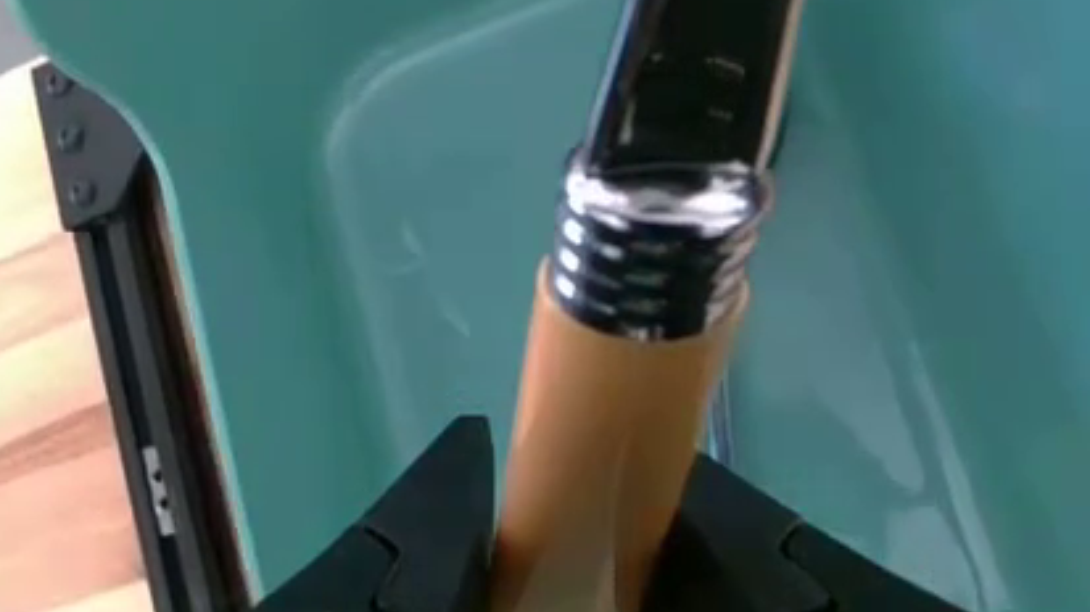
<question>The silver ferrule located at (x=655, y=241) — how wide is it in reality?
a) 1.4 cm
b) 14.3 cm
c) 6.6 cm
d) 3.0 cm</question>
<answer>a) 1.4 cm</answer>
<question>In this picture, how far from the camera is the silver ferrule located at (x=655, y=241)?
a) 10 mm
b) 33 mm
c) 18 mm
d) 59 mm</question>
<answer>d) 59 mm</answer>
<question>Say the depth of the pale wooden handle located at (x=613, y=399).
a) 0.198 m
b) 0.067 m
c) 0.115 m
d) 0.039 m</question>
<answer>b) 0.067 m</answer>
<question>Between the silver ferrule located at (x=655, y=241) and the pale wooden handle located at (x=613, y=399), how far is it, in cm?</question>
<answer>1.4 cm</answer>
